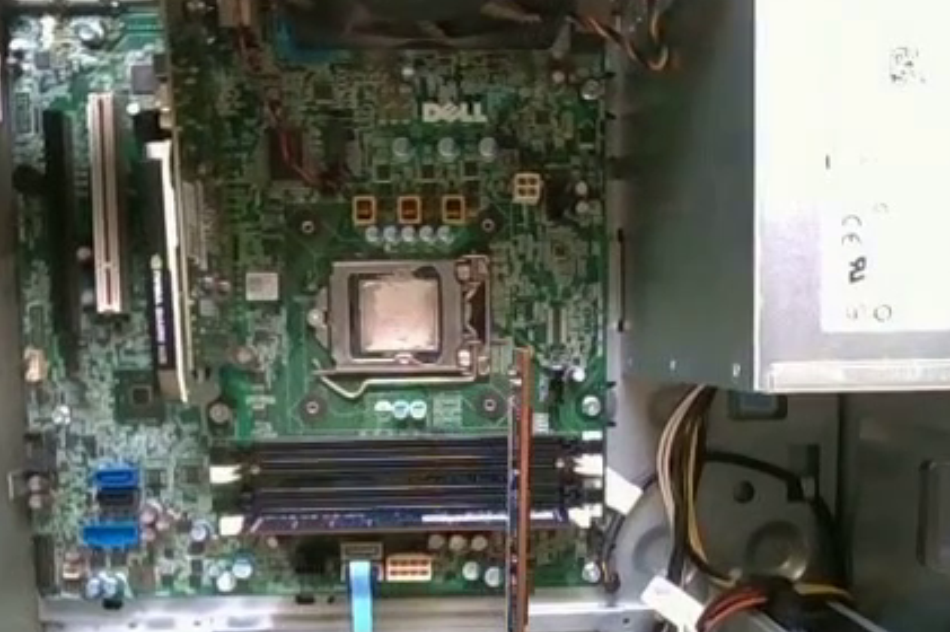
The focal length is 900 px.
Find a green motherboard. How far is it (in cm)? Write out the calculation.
Position in the image: (382, 220)
Edges: (21, 297), (606, 284)
Size in the image = √((606 − 21)² + (297 − 284)²) = 585 px
True size ≈ 24.4 cm
Depth = focal length × true size ÷ size in the image = 900 × 24.4 ÷ 585 = 37.5 cm
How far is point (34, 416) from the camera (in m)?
0.373
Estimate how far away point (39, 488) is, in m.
0.367
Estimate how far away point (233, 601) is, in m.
0.396
